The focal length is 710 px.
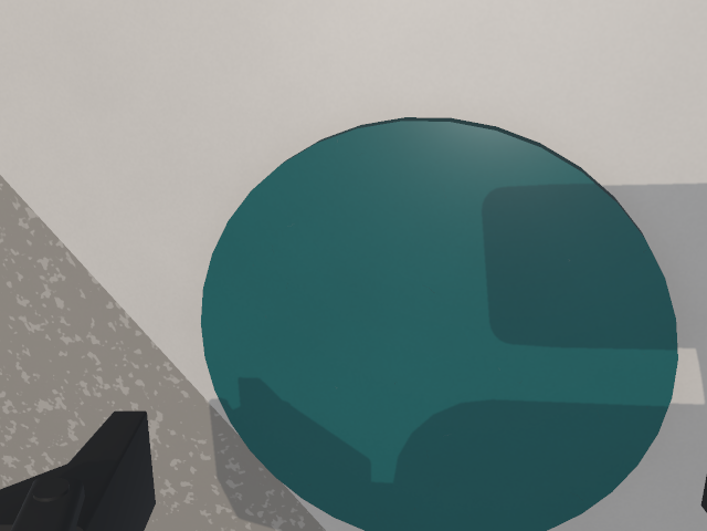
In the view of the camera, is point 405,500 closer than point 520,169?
No

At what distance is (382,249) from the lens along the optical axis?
0.471 feet

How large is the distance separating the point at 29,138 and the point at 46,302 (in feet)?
0.133

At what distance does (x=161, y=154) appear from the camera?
151 millimetres

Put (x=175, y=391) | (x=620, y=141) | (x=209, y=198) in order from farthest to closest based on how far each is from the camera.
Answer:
(x=175, y=391) → (x=209, y=198) → (x=620, y=141)

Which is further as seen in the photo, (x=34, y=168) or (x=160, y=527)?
(x=160, y=527)

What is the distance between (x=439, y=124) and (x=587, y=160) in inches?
1.13

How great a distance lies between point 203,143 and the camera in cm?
14.8

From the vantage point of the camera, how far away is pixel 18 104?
0.154 metres

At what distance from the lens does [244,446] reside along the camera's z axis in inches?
6.91

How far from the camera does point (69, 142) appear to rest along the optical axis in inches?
6.08

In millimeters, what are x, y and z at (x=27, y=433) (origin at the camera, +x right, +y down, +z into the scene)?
(-88, 45, 190)

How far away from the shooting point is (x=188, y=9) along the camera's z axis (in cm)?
13.8

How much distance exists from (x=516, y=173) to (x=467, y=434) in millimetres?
59

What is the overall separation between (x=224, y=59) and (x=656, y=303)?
0.318ft

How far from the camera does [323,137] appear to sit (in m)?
0.142

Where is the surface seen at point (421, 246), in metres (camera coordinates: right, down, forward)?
(0.014, -0.004, 0.142)

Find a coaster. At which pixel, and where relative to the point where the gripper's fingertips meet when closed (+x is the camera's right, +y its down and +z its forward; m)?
(440, 330), offset (0.005, -0.020, 0.025)
